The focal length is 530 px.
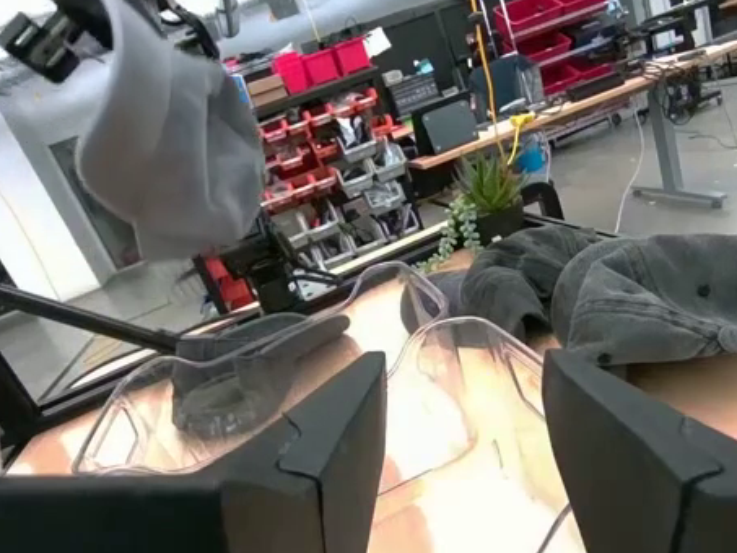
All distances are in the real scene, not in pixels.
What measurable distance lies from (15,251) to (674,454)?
251.87 inches

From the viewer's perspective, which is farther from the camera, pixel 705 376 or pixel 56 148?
pixel 56 148

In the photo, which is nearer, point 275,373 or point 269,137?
point 275,373

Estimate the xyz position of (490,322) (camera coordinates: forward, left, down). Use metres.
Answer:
(0.470, -0.112, 0.042)

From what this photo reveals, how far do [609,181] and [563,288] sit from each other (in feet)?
12.73

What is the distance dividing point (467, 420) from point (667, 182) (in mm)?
3361

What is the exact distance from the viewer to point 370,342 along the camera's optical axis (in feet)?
1.94

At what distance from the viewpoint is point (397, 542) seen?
1.021 feet

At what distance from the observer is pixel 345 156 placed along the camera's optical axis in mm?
2444

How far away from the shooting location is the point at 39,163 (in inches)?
210.45

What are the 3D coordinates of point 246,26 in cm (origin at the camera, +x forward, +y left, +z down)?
(522.5, 117.9, -243.7)

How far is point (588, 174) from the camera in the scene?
4.19 metres

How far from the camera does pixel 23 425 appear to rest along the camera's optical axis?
72.2 centimetres

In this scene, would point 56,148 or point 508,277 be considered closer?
point 508,277

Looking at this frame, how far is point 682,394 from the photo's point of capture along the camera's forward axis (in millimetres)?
327

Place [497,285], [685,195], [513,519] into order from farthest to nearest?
[685,195], [497,285], [513,519]

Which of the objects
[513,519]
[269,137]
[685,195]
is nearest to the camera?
[513,519]

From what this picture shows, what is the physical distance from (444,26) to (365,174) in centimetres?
390.6

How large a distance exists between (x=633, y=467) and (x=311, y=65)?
256.9cm

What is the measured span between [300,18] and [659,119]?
3721mm

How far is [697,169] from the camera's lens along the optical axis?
3422 millimetres

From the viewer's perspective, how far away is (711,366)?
33.9cm

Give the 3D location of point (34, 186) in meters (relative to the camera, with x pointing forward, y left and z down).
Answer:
(5.338, 3.229, -0.876)
